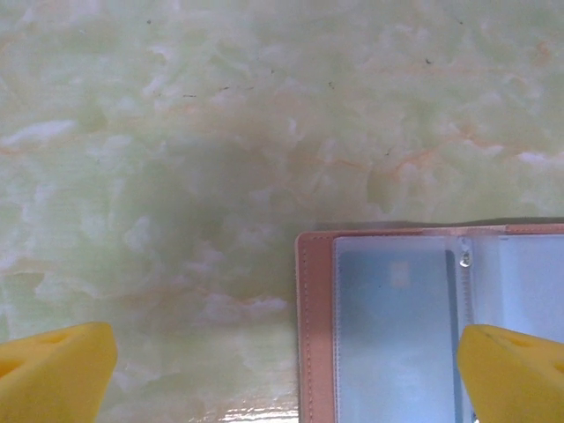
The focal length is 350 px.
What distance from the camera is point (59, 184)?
14.8 centimetres

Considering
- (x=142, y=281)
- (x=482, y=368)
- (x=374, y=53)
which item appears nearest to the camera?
(x=482, y=368)

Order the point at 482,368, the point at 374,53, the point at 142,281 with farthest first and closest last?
the point at 374,53 > the point at 142,281 > the point at 482,368

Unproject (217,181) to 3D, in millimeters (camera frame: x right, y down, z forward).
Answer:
(-29, -13, 156)

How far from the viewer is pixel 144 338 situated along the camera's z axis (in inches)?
5.73

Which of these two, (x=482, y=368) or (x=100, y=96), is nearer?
(x=482, y=368)

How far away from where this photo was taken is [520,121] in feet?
0.581

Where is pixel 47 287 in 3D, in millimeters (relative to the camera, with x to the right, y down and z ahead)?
(-98, 32, 143)

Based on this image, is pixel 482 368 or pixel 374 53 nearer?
pixel 482 368

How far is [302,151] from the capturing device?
0.532 ft

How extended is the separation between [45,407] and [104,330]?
2.2 cm

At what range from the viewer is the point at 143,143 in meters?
0.154

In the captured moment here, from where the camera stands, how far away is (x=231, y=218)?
0.155 meters

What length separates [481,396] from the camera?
8.3 centimetres

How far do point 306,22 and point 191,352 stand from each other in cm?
16.3

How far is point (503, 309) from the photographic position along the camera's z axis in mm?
162

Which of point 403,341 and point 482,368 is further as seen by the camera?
point 403,341

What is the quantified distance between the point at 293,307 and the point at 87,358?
0.089 metres

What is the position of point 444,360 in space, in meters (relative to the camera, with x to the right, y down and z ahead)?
(0.074, 0.068, 0.156)

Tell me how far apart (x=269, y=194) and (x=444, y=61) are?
0.114 metres

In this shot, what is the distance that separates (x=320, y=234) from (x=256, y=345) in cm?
5.6

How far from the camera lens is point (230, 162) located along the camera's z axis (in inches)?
6.21

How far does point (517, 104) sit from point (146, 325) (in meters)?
0.210
